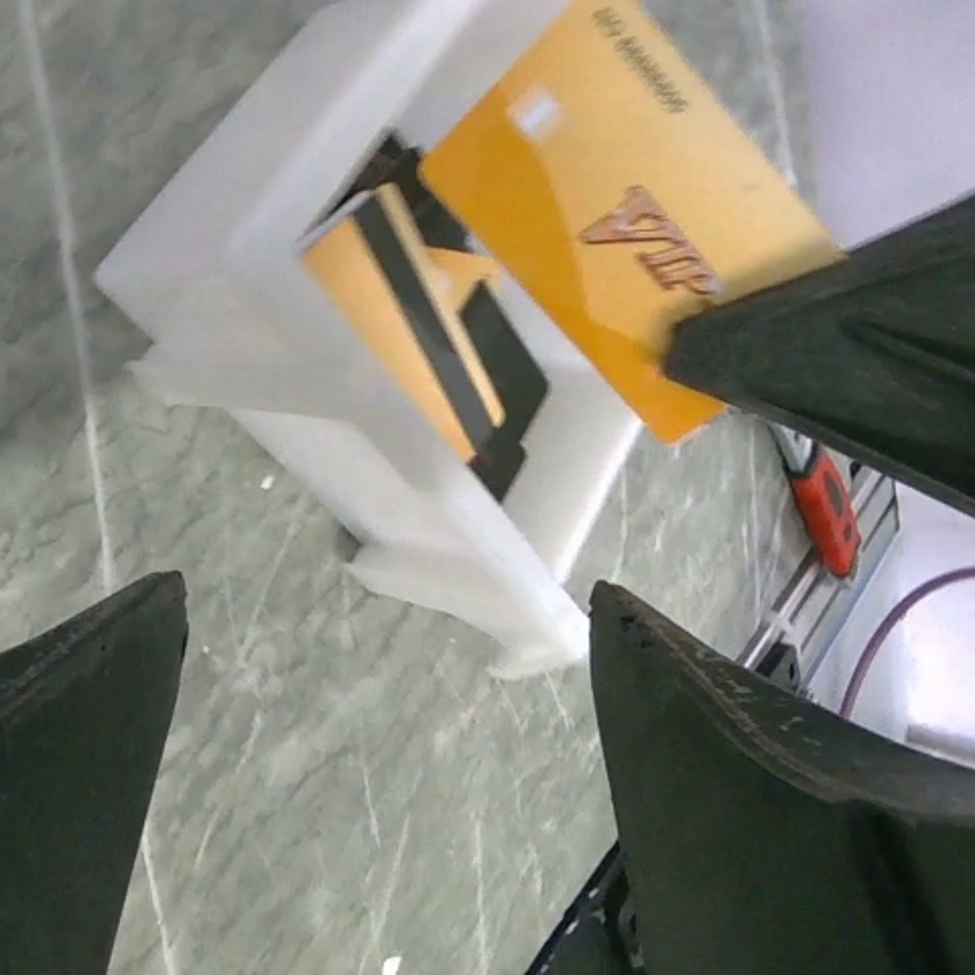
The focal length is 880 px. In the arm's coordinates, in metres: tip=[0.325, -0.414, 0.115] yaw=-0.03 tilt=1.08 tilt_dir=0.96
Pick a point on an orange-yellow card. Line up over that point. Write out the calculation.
Orange-yellow card: pixel (594, 171)
Going straight down, the gripper lands at: (119, 546)
Error right in the picture ≈ 0.054 m
Error up in the picture ≈ 0.082 m
Picture right, in the arm's axes = (cos(yaw), sin(yaw)) = (cos(-0.03), sin(-0.03)) = (1.000, -0.030)
Picture up, in the arm's axes = (-sin(yaw), cos(yaw)) = (0.030, 1.000)
Move = error right · picture right + error up · picture up = 0.054 · (1.000, -0.030) + 0.082 · (0.030, 1.000) = (0.056, 0.080) m
Target = tip + move = (0.325, -0.414) + (0.056, 0.080) = (0.381, -0.334) m
Distance to move = √(0.056² + 0.080²) = 0.098 m
Lined up before the move (within 0.02 m)? 0.098 ≥ 0.02, so no
